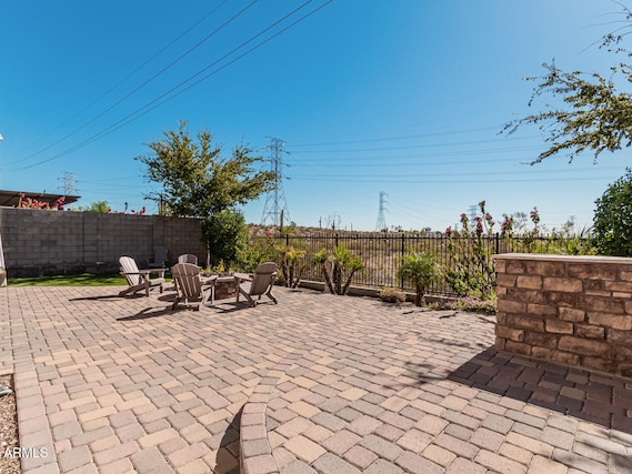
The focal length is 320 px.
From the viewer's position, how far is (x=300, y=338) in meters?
4.65

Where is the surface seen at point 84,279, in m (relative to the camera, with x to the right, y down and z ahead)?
(-7.85, 1.44, 11.01)

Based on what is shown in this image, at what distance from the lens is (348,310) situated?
660 cm

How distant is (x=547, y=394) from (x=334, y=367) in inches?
77.5

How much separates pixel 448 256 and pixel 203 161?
12.8 meters

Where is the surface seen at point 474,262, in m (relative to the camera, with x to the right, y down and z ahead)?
(3.72, 0.60, 7.32)

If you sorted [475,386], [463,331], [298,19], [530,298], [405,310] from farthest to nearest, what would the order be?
[298,19] → [405,310] → [463,331] → [530,298] → [475,386]

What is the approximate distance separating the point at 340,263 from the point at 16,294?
8111 millimetres

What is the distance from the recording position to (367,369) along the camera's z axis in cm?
340

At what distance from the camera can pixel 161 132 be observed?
15809mm

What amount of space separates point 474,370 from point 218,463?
2633mm

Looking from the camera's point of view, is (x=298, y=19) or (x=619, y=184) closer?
(x=619, y=184)

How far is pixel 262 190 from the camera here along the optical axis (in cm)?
1716

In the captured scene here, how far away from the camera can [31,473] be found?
196 cm

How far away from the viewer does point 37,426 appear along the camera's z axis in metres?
2.45

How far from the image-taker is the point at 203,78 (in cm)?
1458

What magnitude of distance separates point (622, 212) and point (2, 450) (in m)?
7.47

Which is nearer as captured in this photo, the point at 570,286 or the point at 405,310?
the point at 570,286

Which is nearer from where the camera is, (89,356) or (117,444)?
(117,444)

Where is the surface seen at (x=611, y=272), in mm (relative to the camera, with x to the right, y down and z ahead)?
(3056, 369, 3195)

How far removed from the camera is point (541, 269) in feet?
11.9

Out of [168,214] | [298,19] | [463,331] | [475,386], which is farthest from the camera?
[168,214]

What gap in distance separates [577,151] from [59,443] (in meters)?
10.3
